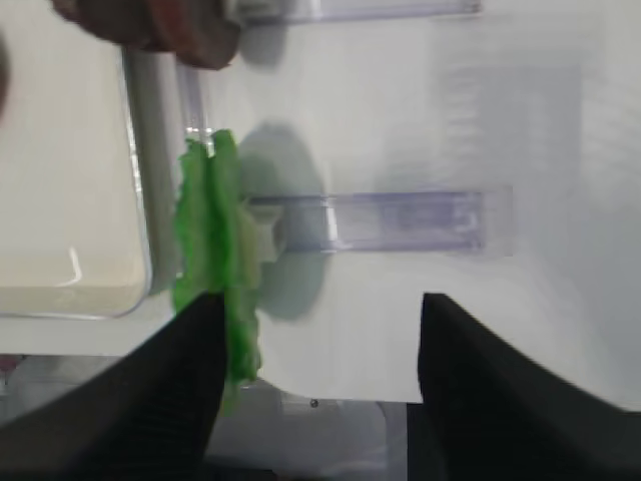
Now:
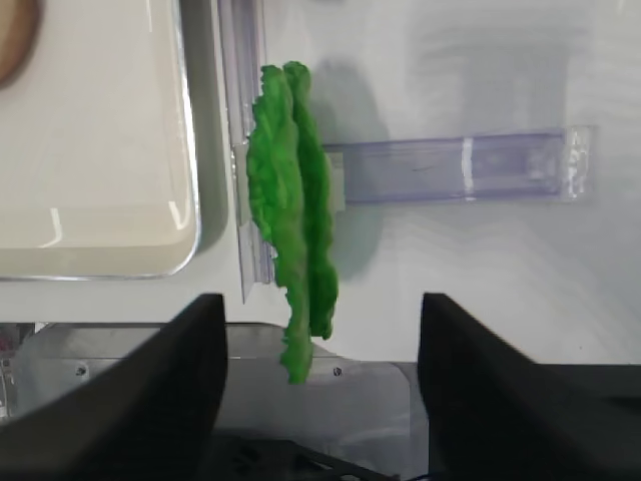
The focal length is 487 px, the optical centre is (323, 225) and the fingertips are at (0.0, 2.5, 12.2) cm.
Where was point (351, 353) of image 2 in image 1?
[297, 389]
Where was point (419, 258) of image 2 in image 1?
[355, 302]
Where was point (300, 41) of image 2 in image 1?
[241, 107]
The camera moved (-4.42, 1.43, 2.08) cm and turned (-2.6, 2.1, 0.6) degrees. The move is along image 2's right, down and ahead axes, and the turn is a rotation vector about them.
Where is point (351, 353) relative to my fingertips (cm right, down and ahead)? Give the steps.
In image 1: (297, 389)
Lens distortion: small
Without the rotation = (297, 389) rotated by (2.6, -2.1, -0.6) degrees = (281, 365)
Parallax in x = 281 - 351 = -70 px
Pixels from centre = 281 - 323 = -42 px
Depth = (focal length * move right - pixels from centre * move ahead) / parallax = (487 * (-4.42) - (-42) * 2.08) / (-70) = (-2152.54 - (-87.36)) / (-70) = -2065.18 / (-70) = 29.5 cm
Right of the camera = (x - centre x) * depth / focal length = (351 - 323) * 29.5 / 487 = 1.7 cm
Down from the camera = (y - centre y) * depth / focal length = (353 - 225) * 29.5 / 487 = 7.8 cm
Offset = (right, down, depth) - fingertips = (1.7, 7.8, 29.5) - (0.0, 2.5, 12.2) = (1.7, 5.3, 17.3) cm
If I closed now, would that point be between the fingertips? no
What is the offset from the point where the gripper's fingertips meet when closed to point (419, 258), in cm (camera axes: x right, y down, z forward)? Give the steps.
In image 1: (355, 302)
Lens distortion: small
Without the rotation = (355, 302) rotated by (2.6, -2.1, -0.6) degrees = (338, 279)
Parallax in x = 338 - 419 = -81 px
Pixels from centre = 338 - 323 = 15 px
Depth = (focal length * move right - pixels from centre * move ahead) / parallax = (487 * (-4.42) - 15 * 2.08) / (-81) = (-2152.54 - 31.2) / (-81) = -2183.74 / (-81) = 27.0 cm
Right of the camera = (x - centre x) * depth / focal length = (419 - 323) * 27.0 / 487 = 5.3 cm
Down from the camera = (y - centre y) * depth / focal length = (258 - 225) * 27.0 / 487 = 1.8 cm
Offset = (right, down, depth) - fingertips = (5.3, 1.8, 27.0) - (0.0, 2.5, 12.2) = (5.3, -0.7, 14.8) cm
If I closed now, would that point be between the fingertips? no
